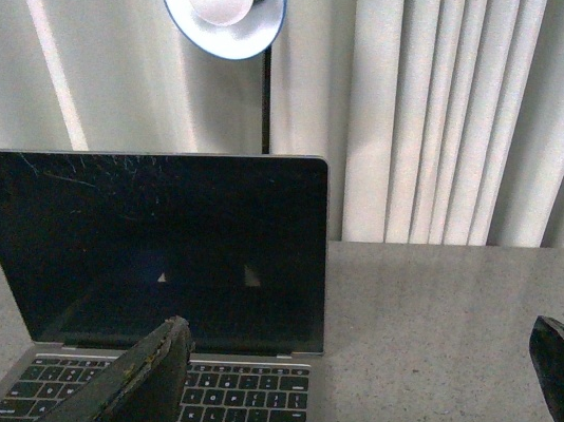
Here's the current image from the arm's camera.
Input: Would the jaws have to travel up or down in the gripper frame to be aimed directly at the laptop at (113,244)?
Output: down
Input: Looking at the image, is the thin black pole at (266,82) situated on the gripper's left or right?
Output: left
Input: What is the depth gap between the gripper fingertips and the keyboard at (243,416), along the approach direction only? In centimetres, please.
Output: 16.4
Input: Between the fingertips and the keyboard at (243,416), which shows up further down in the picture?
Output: the keyboard at (243,416)
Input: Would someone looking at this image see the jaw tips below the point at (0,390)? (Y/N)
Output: N
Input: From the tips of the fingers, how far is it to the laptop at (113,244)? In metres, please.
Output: 0.330
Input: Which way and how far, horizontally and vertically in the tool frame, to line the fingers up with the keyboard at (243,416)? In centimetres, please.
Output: 7.4 to the left, 25.3 down
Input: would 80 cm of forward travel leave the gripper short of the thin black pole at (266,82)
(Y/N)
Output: N
